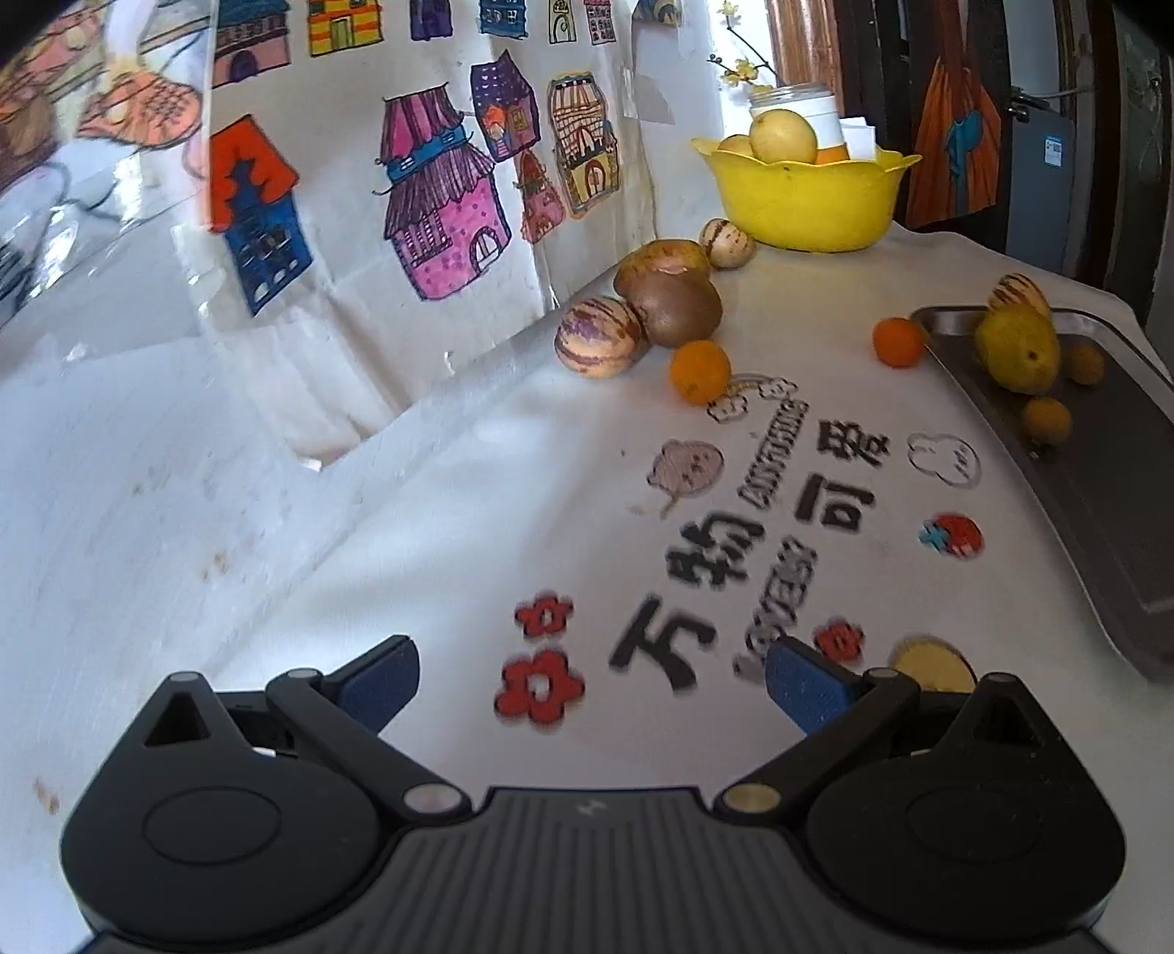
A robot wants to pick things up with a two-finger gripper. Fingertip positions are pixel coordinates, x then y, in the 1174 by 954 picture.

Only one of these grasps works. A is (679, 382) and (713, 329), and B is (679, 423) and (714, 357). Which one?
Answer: B

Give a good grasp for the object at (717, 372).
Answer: [[654, 391], [745, 380]]

